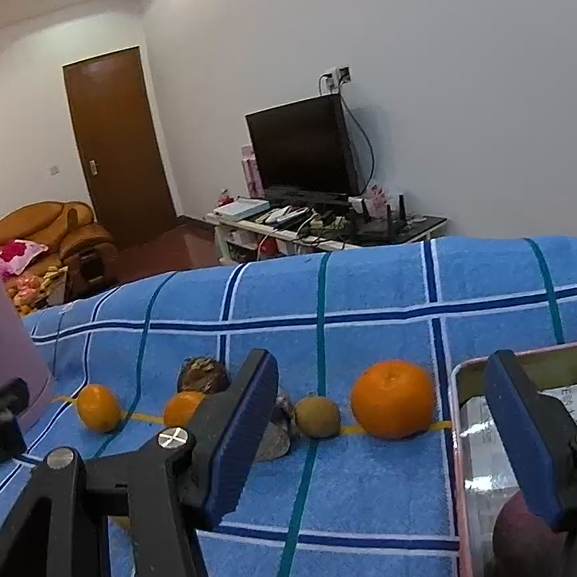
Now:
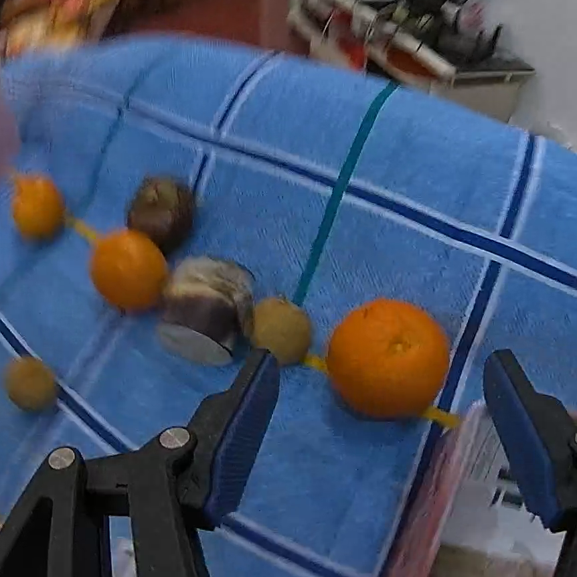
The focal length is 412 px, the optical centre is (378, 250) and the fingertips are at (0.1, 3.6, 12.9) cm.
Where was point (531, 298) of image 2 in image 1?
[469, 328]
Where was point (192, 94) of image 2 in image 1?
[195, 304]
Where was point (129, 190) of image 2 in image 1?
[172, 374]
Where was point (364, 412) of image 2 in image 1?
[392, 436]
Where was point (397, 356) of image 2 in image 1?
[394, 383]
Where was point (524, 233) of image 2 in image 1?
[444, 293]
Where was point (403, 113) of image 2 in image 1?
[340, 263]
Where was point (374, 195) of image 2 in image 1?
[343, 316]
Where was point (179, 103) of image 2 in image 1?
[188, 313]
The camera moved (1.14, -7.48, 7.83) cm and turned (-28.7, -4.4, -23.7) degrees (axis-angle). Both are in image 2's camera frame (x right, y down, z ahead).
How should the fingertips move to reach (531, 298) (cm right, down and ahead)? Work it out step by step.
In image 1: (469, 328)
Lens distortion: small
With the camera's turn undone = (469, 328) rotated by (28.7, 4.4, 23.7) degrees = (507, 161)
Parallax in y = 161 - 298 = -137 px
Pixels from centre = 161 - 250 = -89 px
Depth = (focal length * move down - pixels from centre * move ahead) / parallax = (412 * (-7.48) - (-89) * 7.83) / (-137) = (-3081.76 - (-696.87)) / (-137) = -2384.89 / (-137) = 17.4 cm
Right of the camera ~ 6.8 cm
Down from the camera ~ 2.1 cm
From the fingertips = (right, down, depth) - fingertips = (6.8, 2.1, 17.4) - (0.1, 3.6, 12.9) = (6.7, -1.5, 4.5) cm
If I closed now, would that point be between the fingertips? no
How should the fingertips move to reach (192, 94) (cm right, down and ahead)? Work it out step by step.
In image 1: (195, 304)
Lens distortion: too large to triangulate
Estimated depth ~ 21.3 cm
Right of the camera ~ -11.0 cm
Down from the camera ~ -9.2 cm
From the fingertips = (right, down, depth) - fingertips = (-11.0, -9.2, 21.3) - (0.1, 3.6, 12.9) = (-11.1, -12.8, 8.4) cm
If I closed now, would that point be between the fingertips? no
